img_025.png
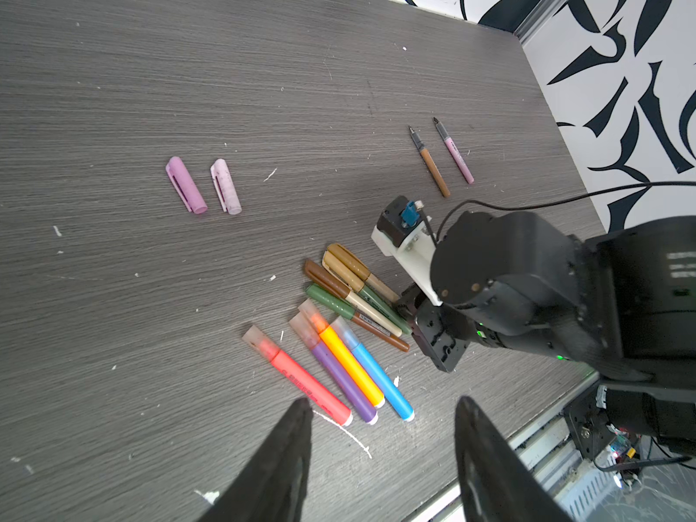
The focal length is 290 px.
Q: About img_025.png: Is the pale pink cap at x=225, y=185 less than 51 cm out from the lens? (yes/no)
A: Yes.
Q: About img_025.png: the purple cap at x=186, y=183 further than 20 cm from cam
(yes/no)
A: Yes.
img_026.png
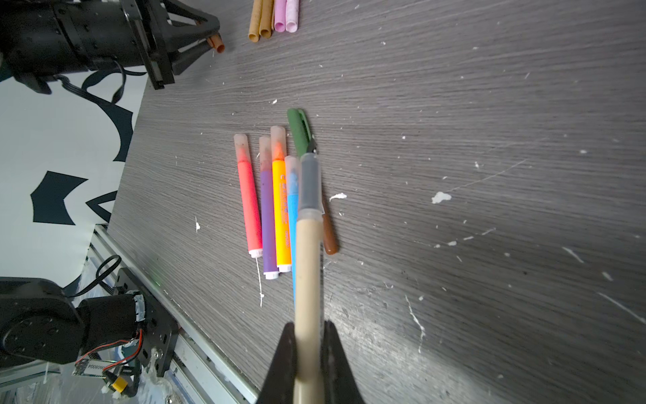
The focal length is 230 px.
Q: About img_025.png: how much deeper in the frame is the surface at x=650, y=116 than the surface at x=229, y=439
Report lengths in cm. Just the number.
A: 24.0
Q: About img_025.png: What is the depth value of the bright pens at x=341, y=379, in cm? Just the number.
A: 30.7
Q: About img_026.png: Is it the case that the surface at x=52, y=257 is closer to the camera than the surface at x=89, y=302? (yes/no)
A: No.
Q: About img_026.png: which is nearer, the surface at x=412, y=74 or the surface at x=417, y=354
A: surface at x=417, y=354
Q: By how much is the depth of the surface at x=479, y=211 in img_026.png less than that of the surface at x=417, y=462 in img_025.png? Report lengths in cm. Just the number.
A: 18.5
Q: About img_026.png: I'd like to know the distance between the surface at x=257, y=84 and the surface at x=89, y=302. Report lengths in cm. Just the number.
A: 32.8
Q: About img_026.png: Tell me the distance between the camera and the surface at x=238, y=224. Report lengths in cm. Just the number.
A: 25.6
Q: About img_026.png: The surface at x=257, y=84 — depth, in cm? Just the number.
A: 27.5
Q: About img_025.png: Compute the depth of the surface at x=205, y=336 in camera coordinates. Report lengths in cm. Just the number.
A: 29.4
